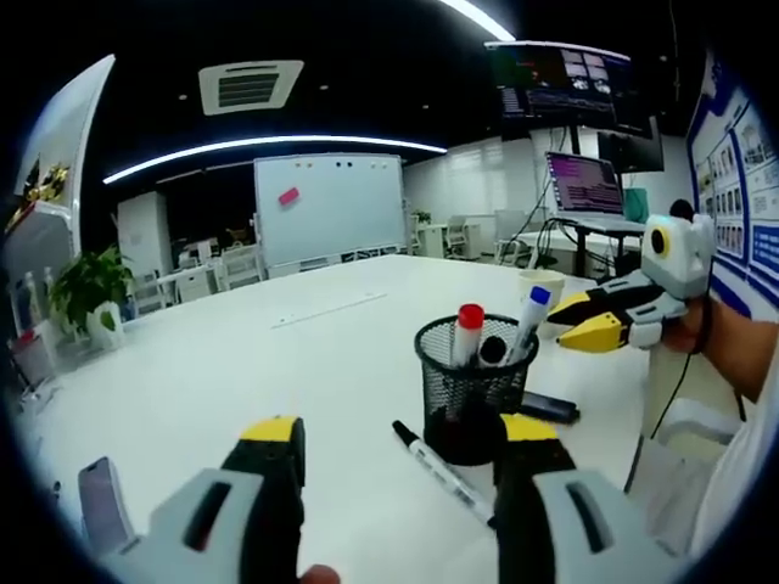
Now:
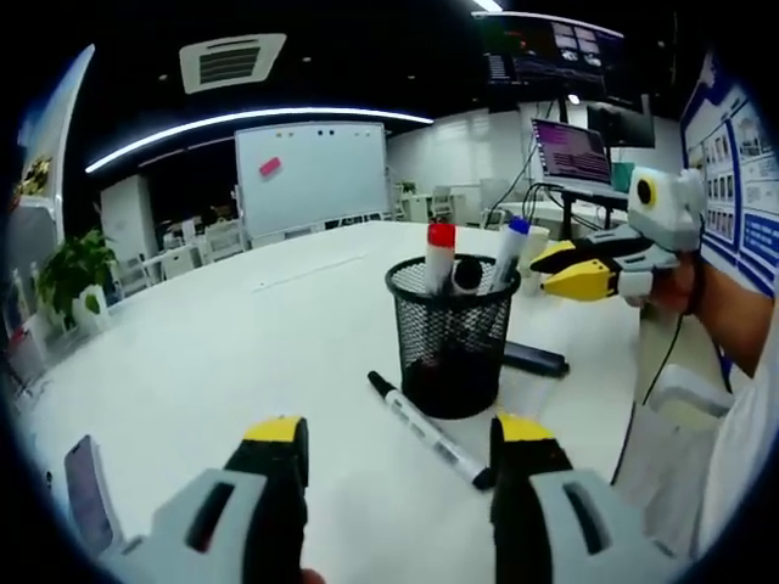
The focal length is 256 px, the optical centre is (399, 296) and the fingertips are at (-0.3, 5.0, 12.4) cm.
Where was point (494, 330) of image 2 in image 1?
[513, 383]
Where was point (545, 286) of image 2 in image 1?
[561, 340]
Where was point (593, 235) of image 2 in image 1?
[608, 284]
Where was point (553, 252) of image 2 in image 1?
[568, 304]
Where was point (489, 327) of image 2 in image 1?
[509, 384]
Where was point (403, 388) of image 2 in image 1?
[425, 436]
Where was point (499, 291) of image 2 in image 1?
[519, 360]
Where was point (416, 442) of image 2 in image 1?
[438, 488]
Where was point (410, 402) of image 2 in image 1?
[433, 450]
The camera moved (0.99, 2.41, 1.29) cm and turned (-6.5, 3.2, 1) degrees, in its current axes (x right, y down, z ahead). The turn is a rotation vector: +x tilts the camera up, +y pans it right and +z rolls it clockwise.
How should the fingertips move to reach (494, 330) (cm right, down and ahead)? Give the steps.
Match in image 1: (513, 383)
Lens distortion: too large to triangulate
Depth by eye ≈ 14.3 cm
Right of the camera ≈ 5.7 cm
Down from the camera ≈ 2.0 cm
From the fingertips = (right, down, depth) − fingertips = (5.7, 2.0, 14.3) − (-0.3, 5.0, 12.4) = (6.0, -3.0, 1.9) cm
Between the fingers? no
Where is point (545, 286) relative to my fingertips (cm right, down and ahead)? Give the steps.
Match in image 1: (561, 340)
Lens distortion: too large to triangulate
Depth by eye ≈ 17.4 cm
Right of the camera ≈ 11.3 cm
Down from the camera ≈ -0.8 cm
From the fingertips = (right, down, depth) − fingertips = (11.3, -0.8, 17.4) − (-0.3, 5.0, 12.4) = (11.6, -5.8, 5.0) cm
Between the fingers? no
